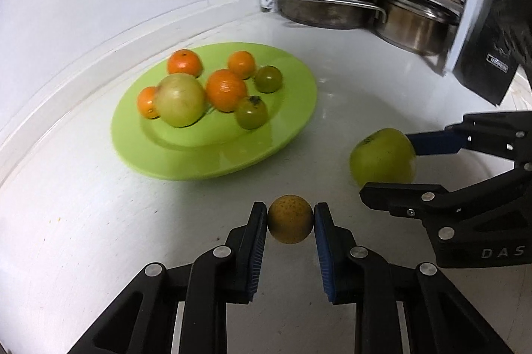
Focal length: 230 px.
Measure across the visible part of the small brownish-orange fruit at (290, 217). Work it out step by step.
Actual size ≈ 2.7 cm
Endpoints: (290, 194), (290, 244)
Apparent size = 244 − 194 = 50 px
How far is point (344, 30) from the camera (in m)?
0.393
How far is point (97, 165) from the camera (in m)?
0.176
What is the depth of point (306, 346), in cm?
9.9
